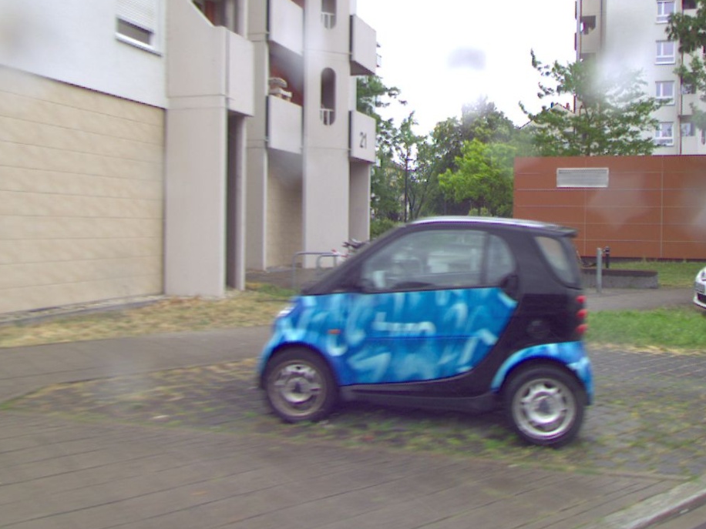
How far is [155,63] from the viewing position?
41.7ft

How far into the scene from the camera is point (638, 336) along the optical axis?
9822 millimetres

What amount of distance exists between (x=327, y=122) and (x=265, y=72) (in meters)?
4.70

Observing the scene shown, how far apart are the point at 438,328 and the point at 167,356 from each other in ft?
11.3

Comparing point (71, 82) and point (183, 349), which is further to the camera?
point (71, 82)

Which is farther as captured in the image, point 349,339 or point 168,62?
point 168,62

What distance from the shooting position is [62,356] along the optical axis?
7776mm

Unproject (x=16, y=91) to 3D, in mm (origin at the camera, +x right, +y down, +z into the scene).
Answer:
(-4341, -2162, 9901)

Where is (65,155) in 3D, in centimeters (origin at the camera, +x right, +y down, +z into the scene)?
(-405, -148, 1081)

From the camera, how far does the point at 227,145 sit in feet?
42.2

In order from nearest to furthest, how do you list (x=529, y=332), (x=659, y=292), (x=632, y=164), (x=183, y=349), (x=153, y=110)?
(x=529, y=332), (x=183, y=349), (x=153, y=110), (x=659, y=292), (x=632, y=164)

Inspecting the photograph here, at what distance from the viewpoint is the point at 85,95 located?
1112cm

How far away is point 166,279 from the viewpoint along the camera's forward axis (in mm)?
13216

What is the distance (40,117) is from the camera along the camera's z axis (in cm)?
1035

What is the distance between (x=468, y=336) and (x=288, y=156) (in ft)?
56.7

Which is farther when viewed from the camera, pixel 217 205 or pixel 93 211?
pixel 217 205

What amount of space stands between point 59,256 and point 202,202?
9.18 ft

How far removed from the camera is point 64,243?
1088 centimetres

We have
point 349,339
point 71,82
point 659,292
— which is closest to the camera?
point 349,339

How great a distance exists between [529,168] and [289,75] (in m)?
9.58

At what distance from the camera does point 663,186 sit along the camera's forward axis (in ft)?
83.1

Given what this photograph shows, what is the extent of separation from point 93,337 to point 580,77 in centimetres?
2551

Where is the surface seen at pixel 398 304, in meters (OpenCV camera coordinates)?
(0.33, 0.28, 5.58)
